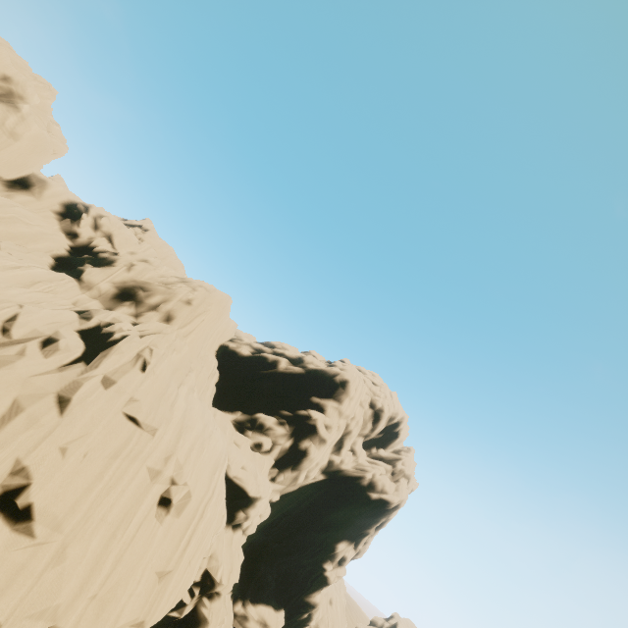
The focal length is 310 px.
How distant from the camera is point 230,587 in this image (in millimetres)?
22031

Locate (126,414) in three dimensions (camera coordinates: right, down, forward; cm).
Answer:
(-876, 469, 1463)

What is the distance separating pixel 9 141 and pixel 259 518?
39.1 meters

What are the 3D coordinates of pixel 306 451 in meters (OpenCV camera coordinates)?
(-0.72, 13.40, 30.52)

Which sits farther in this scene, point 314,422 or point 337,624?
point 337,624

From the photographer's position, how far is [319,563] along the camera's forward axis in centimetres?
3778

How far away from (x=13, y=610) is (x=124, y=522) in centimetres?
380

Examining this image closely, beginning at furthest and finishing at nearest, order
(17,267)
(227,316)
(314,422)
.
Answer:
(227,316) → (314,422) → (17,267)

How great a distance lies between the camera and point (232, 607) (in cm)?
3134

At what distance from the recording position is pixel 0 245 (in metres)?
19.9

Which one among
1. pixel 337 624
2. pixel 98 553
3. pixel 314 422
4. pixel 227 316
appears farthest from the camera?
pixel 337 624

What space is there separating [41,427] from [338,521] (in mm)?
35086

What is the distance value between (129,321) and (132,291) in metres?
4.91

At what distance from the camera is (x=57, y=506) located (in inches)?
458

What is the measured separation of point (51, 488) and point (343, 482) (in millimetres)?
29556

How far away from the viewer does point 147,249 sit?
35.5 meters

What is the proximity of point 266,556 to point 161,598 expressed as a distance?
27.2 meters

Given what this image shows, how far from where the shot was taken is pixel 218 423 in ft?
83.9

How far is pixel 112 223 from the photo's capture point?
32344 mm

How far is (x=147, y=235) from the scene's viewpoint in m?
43.7

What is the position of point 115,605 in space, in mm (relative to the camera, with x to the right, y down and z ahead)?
(-7663, 11258, 12109)

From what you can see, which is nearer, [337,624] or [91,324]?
[91,324]

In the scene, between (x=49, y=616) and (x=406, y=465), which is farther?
(x=406, y=465)
